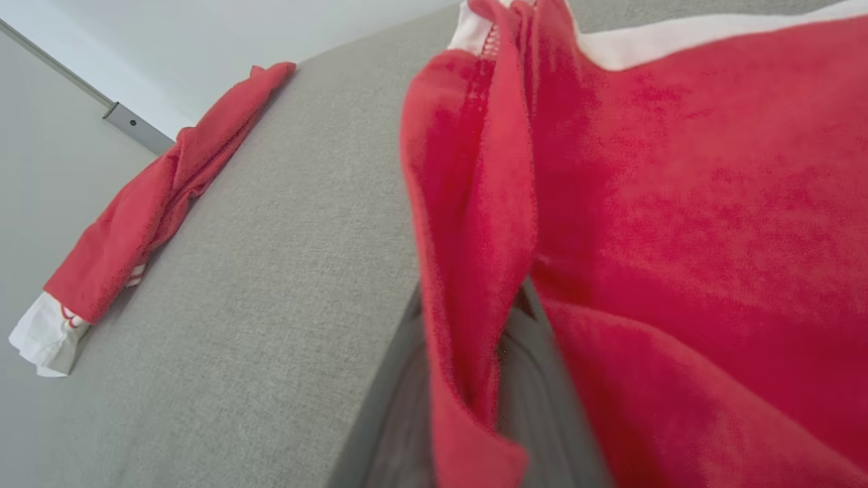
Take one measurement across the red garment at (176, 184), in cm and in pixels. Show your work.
True size: about 4.8 cm
Edge pixels: (151, 163), (193, 199)
Size in the image = sqrt((193 - 151)^2 + (199 - 163)^2) = 55 px
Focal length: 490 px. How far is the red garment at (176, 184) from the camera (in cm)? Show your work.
Distance = focal length * true size / size in the image = 490 * 4.8 / 55 = 42.8 cm
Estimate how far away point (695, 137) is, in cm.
17.6
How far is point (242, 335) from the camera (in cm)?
27.0
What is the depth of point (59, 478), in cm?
33.0
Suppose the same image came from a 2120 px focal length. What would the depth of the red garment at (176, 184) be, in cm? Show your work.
Distance = focal length * true size / size in the image = 2120 * 4.8 / 55 = 185.0 cm
